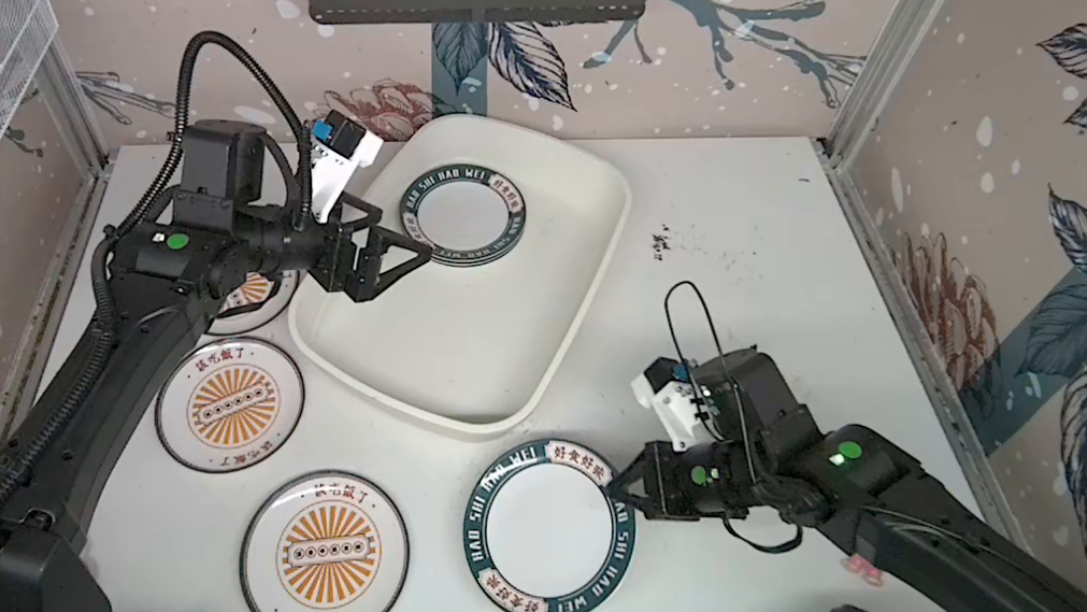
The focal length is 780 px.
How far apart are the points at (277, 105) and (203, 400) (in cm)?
45.7
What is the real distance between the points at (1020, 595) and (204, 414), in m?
0.79
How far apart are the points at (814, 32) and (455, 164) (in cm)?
54.3
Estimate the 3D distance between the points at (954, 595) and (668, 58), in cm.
81.3
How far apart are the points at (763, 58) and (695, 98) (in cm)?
11.2
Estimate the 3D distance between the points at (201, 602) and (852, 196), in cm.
108.6
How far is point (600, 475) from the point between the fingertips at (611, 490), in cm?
1.8
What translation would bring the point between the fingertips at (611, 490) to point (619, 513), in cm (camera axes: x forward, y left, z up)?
-1.7, -0.5, -1.7
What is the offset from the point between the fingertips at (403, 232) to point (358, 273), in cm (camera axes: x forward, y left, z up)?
-8.7, 3.6, -3.3
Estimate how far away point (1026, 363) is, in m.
0.88
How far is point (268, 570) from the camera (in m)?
0.83
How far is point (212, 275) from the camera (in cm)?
57.0
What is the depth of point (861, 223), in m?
1.20
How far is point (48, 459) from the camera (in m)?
0.45
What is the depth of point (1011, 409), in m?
0.91
